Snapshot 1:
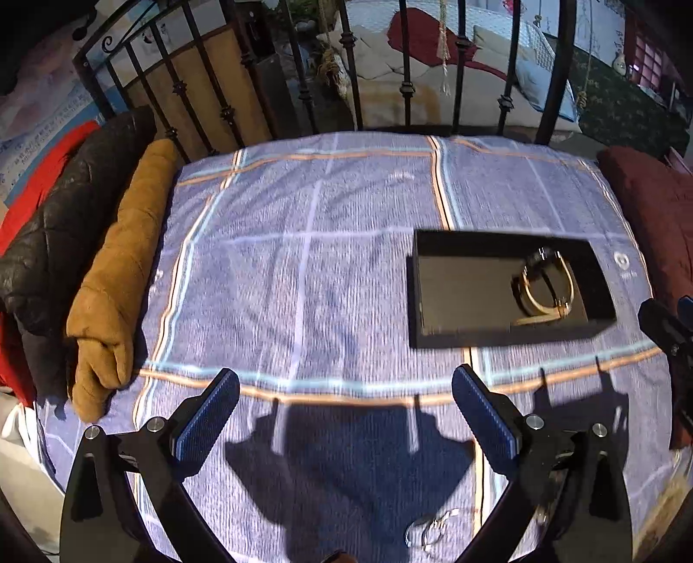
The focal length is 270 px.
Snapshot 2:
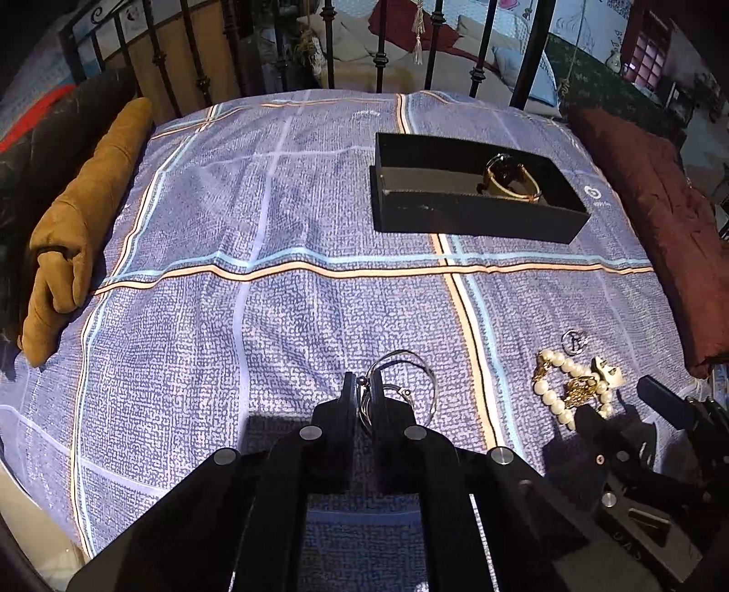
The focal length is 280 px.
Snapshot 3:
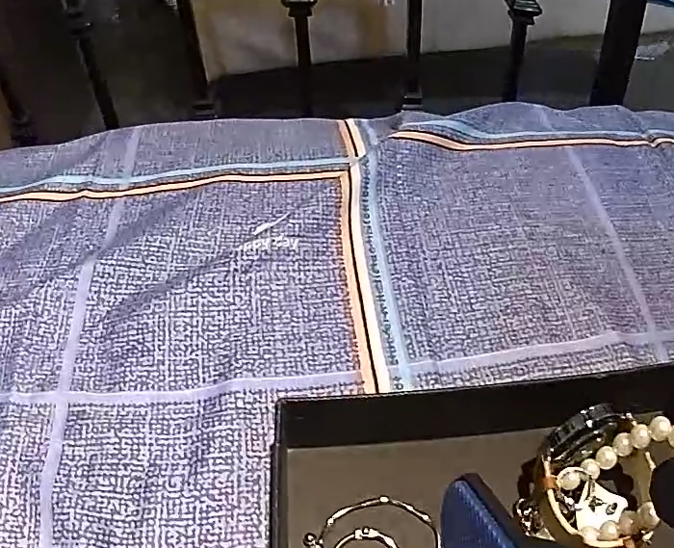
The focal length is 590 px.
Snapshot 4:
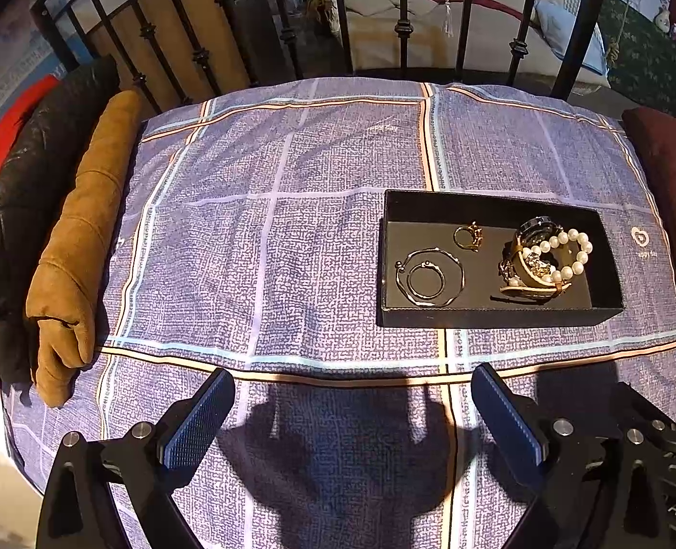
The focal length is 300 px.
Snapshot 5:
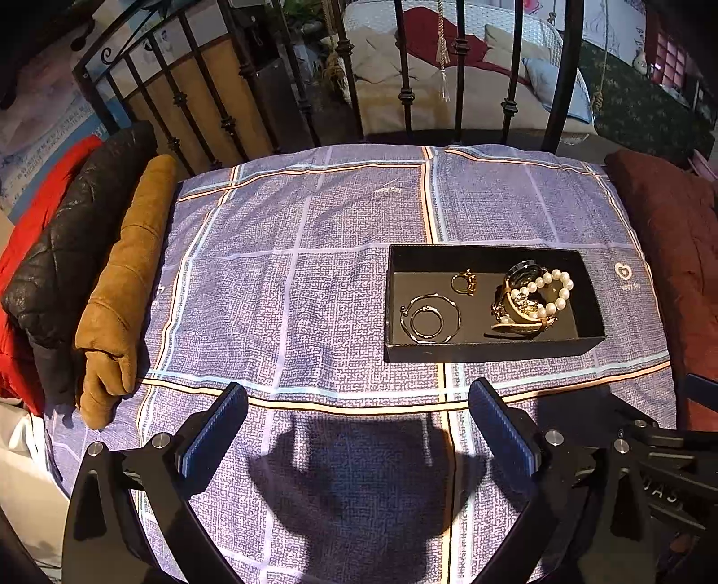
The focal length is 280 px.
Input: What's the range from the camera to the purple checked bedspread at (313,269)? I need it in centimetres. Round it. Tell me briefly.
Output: It's roughly 28 centimeters from the lens.
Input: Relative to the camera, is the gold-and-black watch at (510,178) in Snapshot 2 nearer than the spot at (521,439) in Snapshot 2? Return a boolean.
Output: False
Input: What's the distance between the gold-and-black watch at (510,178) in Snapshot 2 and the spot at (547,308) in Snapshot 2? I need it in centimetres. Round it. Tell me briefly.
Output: My estimate is 14 centimeters.
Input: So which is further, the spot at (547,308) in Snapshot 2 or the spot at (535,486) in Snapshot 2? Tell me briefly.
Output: The spot at (547,308) in Snapshot 2 is farther.
